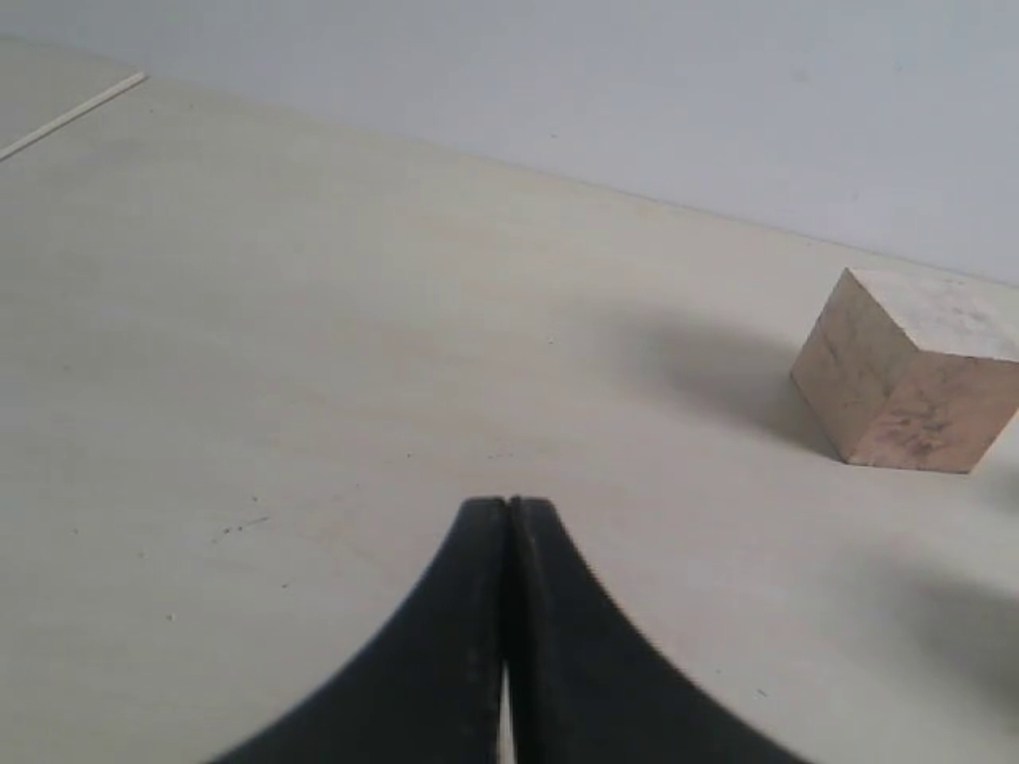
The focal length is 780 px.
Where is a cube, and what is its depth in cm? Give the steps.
Position in the image: (908, 374)
Edges: (898, 467), (915, 275)
Size in pixels = √((915 - 898)² + (467 - 275)²) = 193 px
Actual size ≈ 10.3 cm
Distance from the camera = focal length · actual size / size in pixels = 780 · 10.3 / 193 = 41.6 cm
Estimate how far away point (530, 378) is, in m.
0.434
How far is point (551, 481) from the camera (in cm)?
37.1
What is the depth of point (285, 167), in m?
0.587
